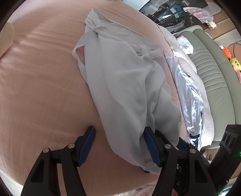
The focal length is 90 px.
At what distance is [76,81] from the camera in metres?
0.116

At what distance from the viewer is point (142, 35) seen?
0.942ft

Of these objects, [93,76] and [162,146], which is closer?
[162,146]

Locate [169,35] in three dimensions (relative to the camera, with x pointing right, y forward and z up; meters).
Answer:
(0.551, 0.681, 0.735)

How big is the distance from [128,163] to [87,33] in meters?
0.250

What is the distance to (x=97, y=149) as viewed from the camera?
0.105 m

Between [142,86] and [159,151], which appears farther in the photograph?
[142,86]

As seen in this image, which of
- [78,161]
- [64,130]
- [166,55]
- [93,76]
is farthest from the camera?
[166,55]

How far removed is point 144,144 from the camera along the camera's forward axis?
0.102 m

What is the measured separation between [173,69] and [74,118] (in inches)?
16.43

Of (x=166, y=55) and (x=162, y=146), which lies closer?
(x=162, y=146)

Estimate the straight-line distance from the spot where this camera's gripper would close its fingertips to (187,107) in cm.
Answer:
29.7

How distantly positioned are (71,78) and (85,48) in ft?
0.216

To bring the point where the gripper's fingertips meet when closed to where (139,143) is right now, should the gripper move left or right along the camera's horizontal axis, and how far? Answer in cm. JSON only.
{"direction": "right", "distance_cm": 2.3}

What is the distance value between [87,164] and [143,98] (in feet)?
0.357

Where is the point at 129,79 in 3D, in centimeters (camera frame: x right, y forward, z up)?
(1.2, 10.7, 2.8)

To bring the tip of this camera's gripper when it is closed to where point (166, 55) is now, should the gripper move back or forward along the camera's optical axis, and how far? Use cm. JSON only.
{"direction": "forward", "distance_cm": 23.0}

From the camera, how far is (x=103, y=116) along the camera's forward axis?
0.111 metres

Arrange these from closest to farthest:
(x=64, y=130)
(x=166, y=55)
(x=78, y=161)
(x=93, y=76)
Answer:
(x=78, y=161), (x=64, y=130), (x=93, y=76), (x=166, y=55)

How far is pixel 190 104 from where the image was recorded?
274 mm

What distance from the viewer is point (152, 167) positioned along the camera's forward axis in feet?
0.331

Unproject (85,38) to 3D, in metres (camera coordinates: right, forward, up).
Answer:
(-0.066, 0.136, 0.124)

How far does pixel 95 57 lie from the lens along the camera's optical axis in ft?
0.407

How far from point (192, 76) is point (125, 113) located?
0.720 metres

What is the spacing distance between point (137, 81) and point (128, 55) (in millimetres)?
47

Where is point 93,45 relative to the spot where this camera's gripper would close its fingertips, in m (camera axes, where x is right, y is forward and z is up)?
(-0.045, 0.002, 0.135)

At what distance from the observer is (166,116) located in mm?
104
